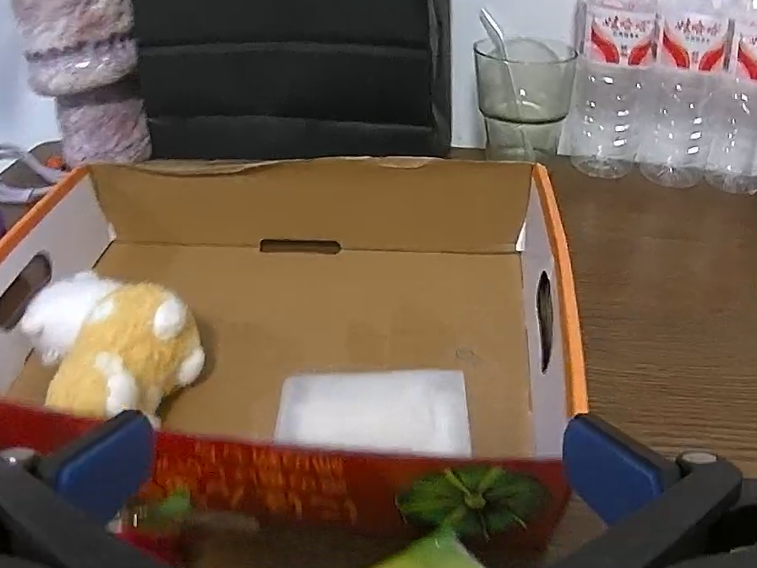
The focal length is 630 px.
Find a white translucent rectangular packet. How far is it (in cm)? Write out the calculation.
Location: (374, 406)
Edges: (280, 404), (468, 414)
Size in the image = √((468 - 280)² + (414 - 404)²) = 188 px
True size ≈ 8.3 cm
Depth = focal length × true size / size in the image = 630 × 8.3 / 188 = 27.8 cm
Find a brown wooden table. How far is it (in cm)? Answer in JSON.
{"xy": [740, 300], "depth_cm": 37.2}
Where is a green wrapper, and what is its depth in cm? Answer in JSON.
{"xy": [436, 567], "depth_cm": 22.6}
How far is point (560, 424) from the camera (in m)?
0.24
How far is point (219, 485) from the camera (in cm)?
24.9
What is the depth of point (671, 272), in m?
0.40
